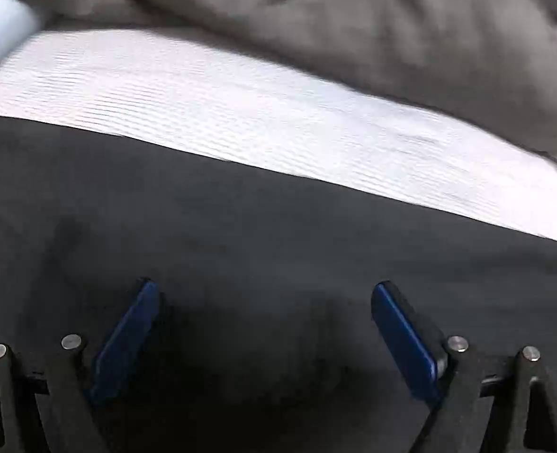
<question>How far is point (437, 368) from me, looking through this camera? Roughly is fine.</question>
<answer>~7 centimetres</answer>
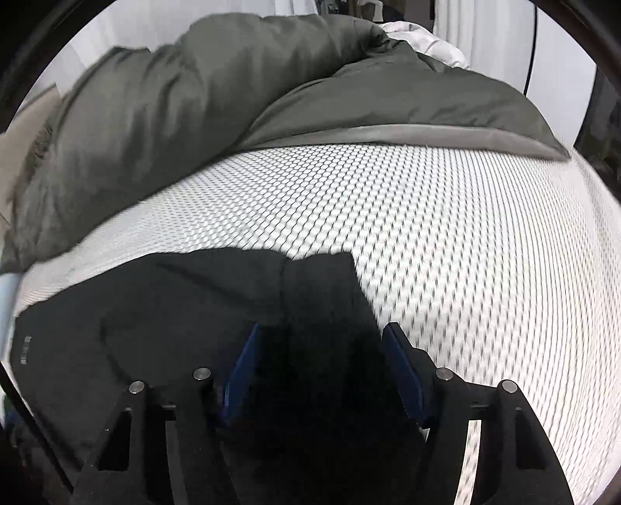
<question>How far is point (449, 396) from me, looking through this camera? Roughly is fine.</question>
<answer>~6 centimetres</answer>
